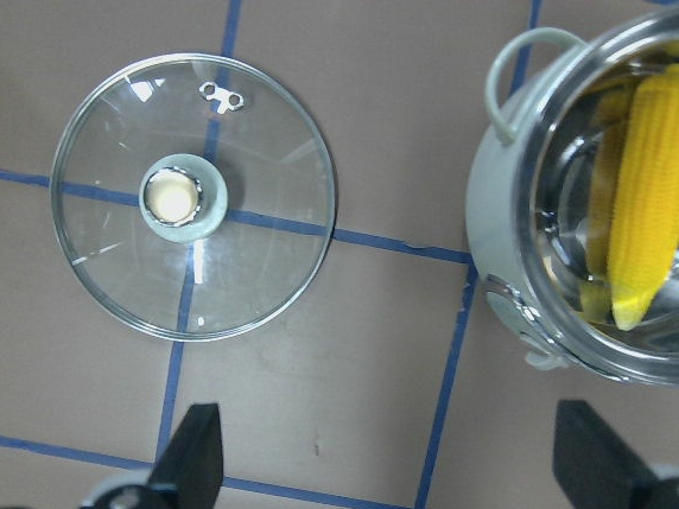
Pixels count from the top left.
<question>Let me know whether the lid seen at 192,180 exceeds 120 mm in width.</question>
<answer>yes</answer>
